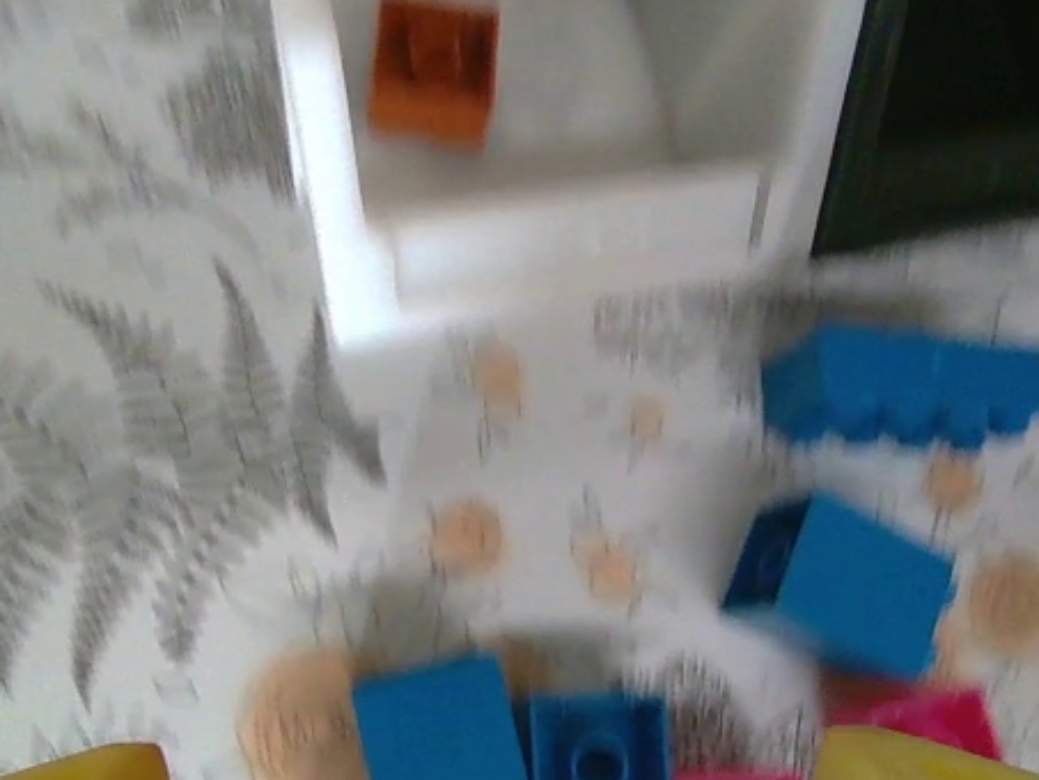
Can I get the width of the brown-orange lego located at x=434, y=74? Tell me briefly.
Something like 3.1 cm.
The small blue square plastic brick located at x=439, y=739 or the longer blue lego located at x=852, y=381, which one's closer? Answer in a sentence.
That's the small blue square plastic brick.
